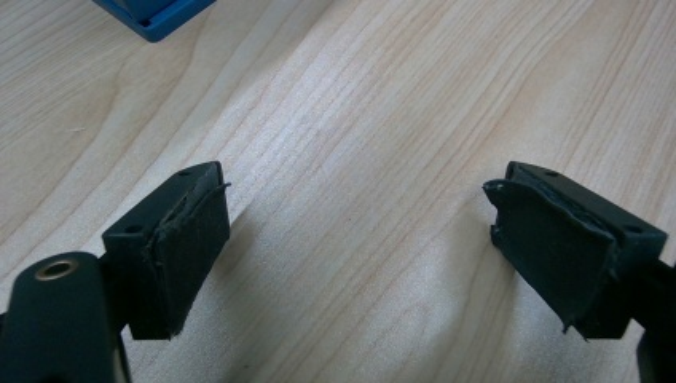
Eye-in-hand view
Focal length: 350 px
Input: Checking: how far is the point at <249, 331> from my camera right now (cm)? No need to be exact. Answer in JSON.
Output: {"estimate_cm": 9}
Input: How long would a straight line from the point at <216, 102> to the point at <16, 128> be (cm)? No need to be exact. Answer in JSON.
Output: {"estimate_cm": 7}
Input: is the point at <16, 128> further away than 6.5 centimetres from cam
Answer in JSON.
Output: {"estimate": true}
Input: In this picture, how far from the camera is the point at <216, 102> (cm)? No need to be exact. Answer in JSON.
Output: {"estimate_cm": 12}
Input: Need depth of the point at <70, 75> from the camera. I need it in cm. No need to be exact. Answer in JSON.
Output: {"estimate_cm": 13}
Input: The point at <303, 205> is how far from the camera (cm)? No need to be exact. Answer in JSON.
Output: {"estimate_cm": 11}
